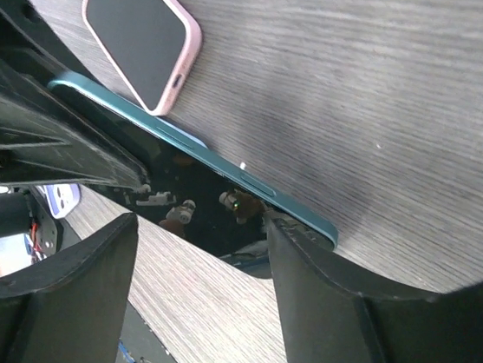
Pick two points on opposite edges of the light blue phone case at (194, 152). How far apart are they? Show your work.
True size ≈ 14.1 cm
Edges: (57, 77), (337, 231)
Apparent size = √((337 − 57)² + (231 − 77)²) = 320 px
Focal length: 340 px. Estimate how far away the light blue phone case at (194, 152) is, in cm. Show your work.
Depth = focal length × true size / apparent size = 340 × 14.1 / 320 = 15.0 cm
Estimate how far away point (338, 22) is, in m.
0.159
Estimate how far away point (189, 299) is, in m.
0.269
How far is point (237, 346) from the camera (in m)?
0.236
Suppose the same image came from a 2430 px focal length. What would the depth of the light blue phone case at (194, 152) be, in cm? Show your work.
Depth = focal length × true size / apparent size = 2430 × 14.1 / 320 = 107.1 cm
